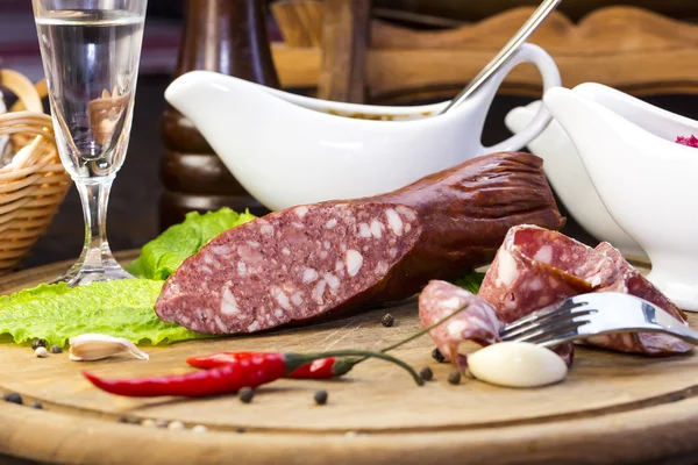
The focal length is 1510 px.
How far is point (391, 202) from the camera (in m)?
0.500
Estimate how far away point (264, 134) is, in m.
0.582
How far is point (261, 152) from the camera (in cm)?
58.5
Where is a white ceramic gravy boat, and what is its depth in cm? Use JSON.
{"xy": [333, 142], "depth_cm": 57.7}
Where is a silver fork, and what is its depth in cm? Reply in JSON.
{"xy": [596, 320], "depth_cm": 44.1}
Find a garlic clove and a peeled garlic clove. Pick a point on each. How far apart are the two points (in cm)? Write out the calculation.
Garlic clove: at (101, 348), depth: about 45.9 cm
Peeled garlic clove: at (517, 365), depth: about 42.6 cm
Gap in the image plane: about 12.3 cm
Depth gap = 45.9 - 42.6 = 3.3 cm
Distance = sqrt(gap in the image plane^2 + depth gap^2) = sqrt(12.3^2 + 3.3^2) = 12.7 cm
